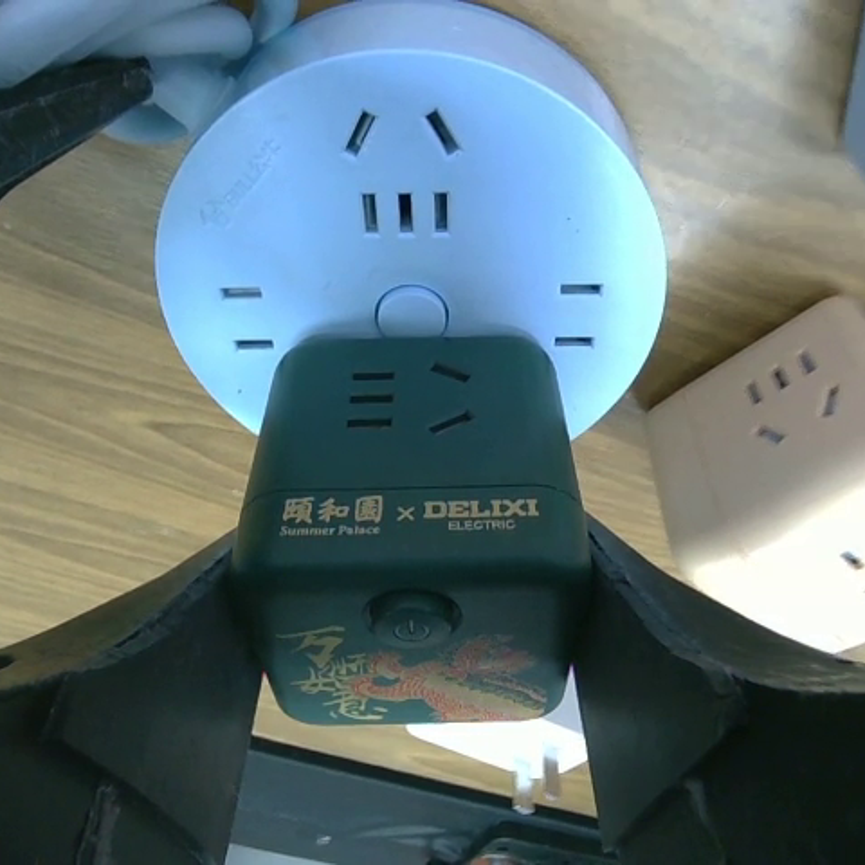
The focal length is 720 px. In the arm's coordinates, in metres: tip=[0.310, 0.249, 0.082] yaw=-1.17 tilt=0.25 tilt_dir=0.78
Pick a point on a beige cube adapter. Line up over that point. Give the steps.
Beige cube adapter: at (824, 509)
Spot straight below the gripper: (420, 530)
Offset right in the picture ≈ 0.080 m
Offset up in the picture ≈ 0.010 m
Picture right, in the arm's axes = (cos(yaw), sin(yaw)) = (cos(-1.17), sin(-1.17)) = (0.390, -0.921)
Picture up, in the arm's axes = (-sin(yaw), cos(yaw)) = (0.921, 0.390)
Move = offset right × picture right + offset up × picture up = 0.080 × (0.390, -0.921) + 0.010 × (0.921, 0.390) = (0.040, -0.070) m
Target = tip + move = (0.310, 0.249) + (0.040, -0.070) = (0.350, 0.179) m
Length of the move = √(0.040² + (-0.070)²) = 0.081 m
Already lined up (within 0.02 m)? 0.081 ≥ 0.02, so no
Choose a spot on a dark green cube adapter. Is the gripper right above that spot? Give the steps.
Dark green cube adapter: at (411, 554)
Spot straight below the gripper: (420, 530)
Offset right in the picture ≈ 0.004 m
Offset up in the picture ≈ 0.027 m, ignoring height (the point only appears below the landing spot because of the viewpoint)
Picture right, in the arm's axes = (cos(yaw), sin(yaw)) = (cos(-1.17), sin(-1.17)) = (0.390, -0.921)
Picture up, in the arm's axes = (-sin(yaw), cos(yaw)) = (0.921, 0.390)
Move = offset right × picture right + offset up × picture up = 0.004 × (0.390, -0.921) + 0.027 × (0.921, 0.390) = (0.026, 0.007) m
Target = tip + move = (0.310, 0.249) + (0.026, 0.007) = (0.336, 0.256) m
Length of the move = √(0.026² + 0.007²) = 0.027 m
Lined up (within 0.02 m)? 0.027 ≥ 0.02, so no
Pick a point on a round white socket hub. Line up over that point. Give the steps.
Round white socket hub: at (415, 170)
Spot straight below the gripper: (420, 530)
Offset right in the picture ≈ 0.000 m
Offset up in the picture ≈ 0.069 m
Picture right, in the arm's axes = (cos(yaw), sin(yaw)) = (cos(-1.17), sin(-1.17)) = (0.390, -0.921)
Picture up, in the arm's axes = (-sin(yaw), cos(yaw)) = (0.921, 0.390)
Move = offset right × picture right + offset up × picture up = 0.000 × (0.390, -0.921) + 0.069 × (0.921, 0.390) = (0.064, 0.027) m
Target = tip + move = (0.310, 0.249) + (0.064, 0.027) = (0.374, 0.276) m
Length of the move = √(0.064² + 0.027²) = 0.069 m
Already lined up (within 0.02 m)? 0.069 ≥ 0.02, so no
